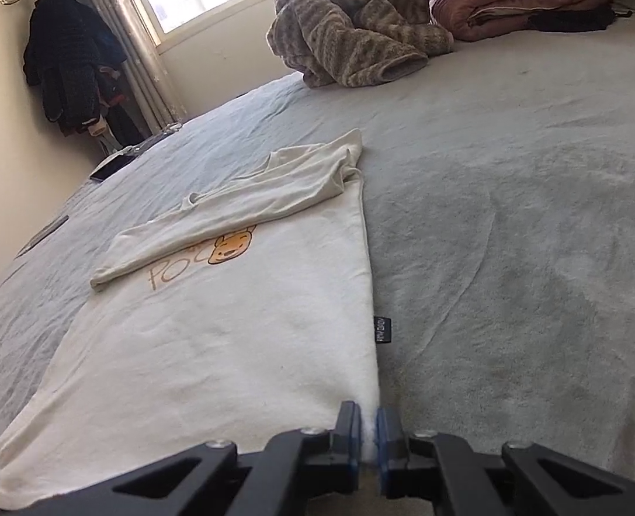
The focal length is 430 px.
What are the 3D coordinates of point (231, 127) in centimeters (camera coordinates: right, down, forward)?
(-22.5, -33.7, 106.8)

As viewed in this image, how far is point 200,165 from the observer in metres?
0.821

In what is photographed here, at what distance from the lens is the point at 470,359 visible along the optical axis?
19.9 cm

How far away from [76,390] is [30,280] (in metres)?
0.633

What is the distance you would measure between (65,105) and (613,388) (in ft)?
9.177

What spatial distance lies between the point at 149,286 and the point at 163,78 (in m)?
2.519

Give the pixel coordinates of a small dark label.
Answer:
(382, 329)

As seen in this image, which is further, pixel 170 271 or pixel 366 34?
pixel 366 34

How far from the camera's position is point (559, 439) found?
0.143 meters

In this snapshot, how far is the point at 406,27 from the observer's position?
34.17 inches

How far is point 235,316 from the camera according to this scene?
12.44 inches

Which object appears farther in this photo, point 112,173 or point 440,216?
point 112,173

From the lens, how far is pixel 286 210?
0.424m

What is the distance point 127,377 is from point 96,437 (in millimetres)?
59

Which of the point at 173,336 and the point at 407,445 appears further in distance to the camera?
the point at 173,336

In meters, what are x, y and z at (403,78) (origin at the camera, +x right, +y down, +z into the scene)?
(0.157, -0.349, 0.777)

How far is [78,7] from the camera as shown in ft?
6.936

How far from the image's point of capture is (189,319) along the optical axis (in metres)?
0.342
